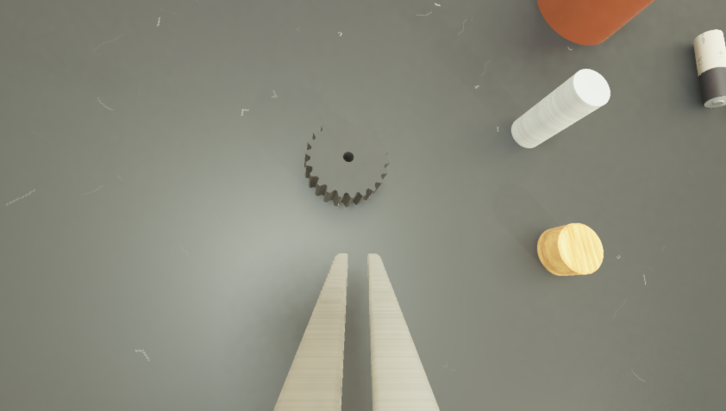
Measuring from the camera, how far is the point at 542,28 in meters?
0.28

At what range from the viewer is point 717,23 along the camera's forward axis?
1.051ft

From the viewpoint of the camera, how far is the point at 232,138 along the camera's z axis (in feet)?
0.67

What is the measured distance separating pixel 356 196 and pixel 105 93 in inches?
6.13

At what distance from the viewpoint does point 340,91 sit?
0.741 feet

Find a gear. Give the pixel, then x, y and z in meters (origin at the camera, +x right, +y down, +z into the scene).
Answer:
(341, 171), at (-0.012, -0.019, 0.190)

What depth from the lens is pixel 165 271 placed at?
7.07 inches

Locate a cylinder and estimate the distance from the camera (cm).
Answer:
[570, 250], 20.5 cm

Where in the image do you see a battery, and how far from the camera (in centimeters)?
(712, 68), 28.2 centimeters

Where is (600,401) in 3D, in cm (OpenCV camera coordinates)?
(14.4, 11.9, 20.8)

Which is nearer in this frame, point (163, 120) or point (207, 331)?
point (207, 331)

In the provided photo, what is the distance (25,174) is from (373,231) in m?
0.19

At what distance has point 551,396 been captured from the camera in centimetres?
20.3

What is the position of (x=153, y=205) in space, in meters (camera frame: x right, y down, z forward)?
(-0.115, 0.000, 0.186)

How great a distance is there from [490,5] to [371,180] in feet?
0.62

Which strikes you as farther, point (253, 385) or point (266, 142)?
point (266, 142)

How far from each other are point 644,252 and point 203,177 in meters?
0.30

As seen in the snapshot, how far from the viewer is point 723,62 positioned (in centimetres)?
28.0

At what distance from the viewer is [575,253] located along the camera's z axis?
0.674 ft

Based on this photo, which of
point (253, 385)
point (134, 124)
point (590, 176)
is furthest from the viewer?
point (590, 176)
